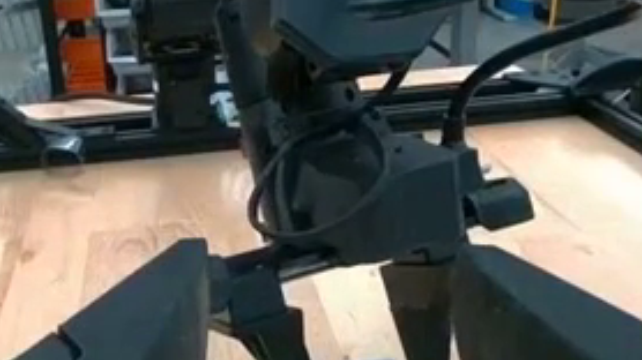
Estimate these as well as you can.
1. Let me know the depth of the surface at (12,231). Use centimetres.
52.9cm
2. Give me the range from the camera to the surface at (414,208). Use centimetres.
27.6cm
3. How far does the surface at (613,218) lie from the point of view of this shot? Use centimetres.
53.8cm
